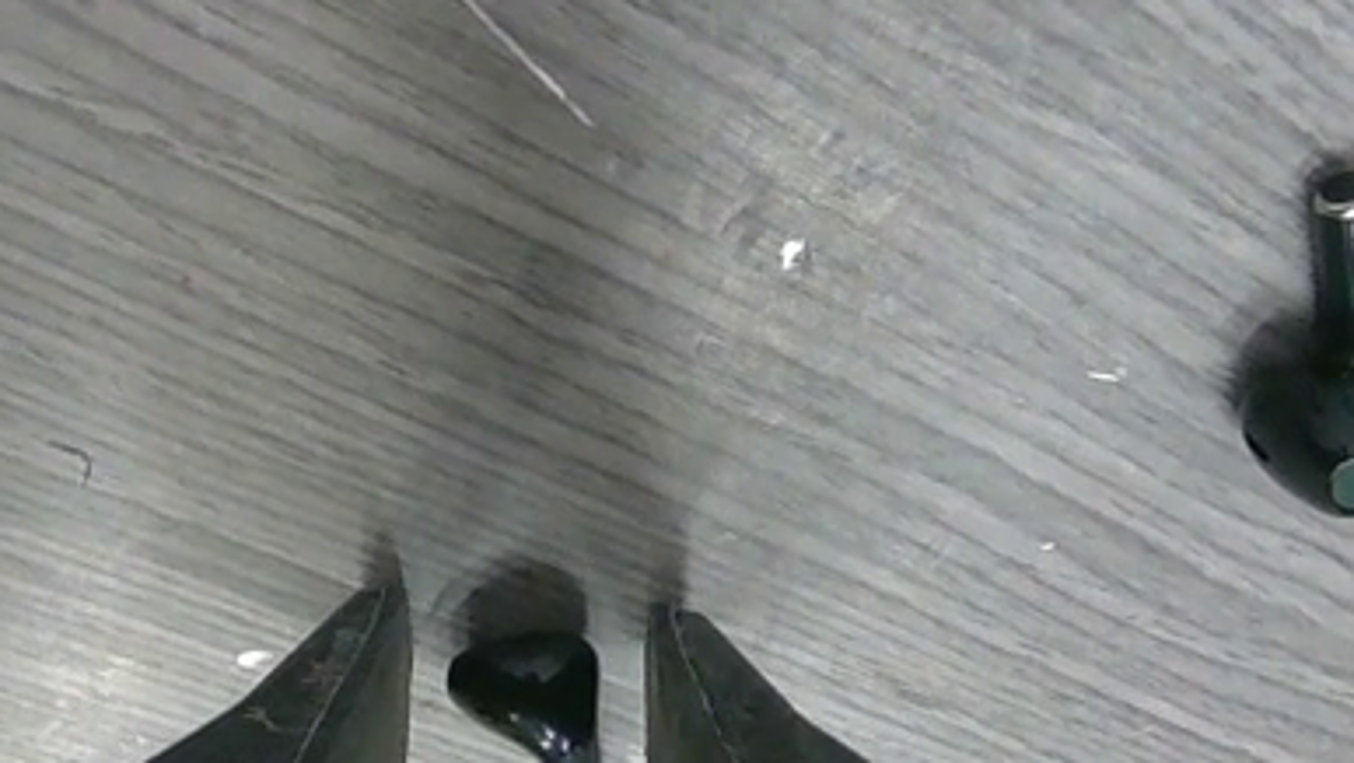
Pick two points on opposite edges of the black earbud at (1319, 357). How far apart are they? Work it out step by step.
Physical size ≈ 3.1 cm
Opposite edges: (1311, 503), (1330, 171)
Size in pixels = sqrt((1330 - 1311)^2 + (503 - 171)^2) = 333 px
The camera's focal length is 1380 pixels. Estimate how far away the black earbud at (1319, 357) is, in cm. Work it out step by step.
Depth = focal length * physical size / size in pixels = 1380 * 3.1 / 333 = 12.8 cm
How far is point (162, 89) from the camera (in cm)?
11.3
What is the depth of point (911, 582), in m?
0.152
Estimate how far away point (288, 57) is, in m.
0.113
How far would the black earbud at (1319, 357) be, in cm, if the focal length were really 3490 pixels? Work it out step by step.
Depth = focal length * physical size / size in pixels = 3490 * 3.1 / 333 = 32.5 cm
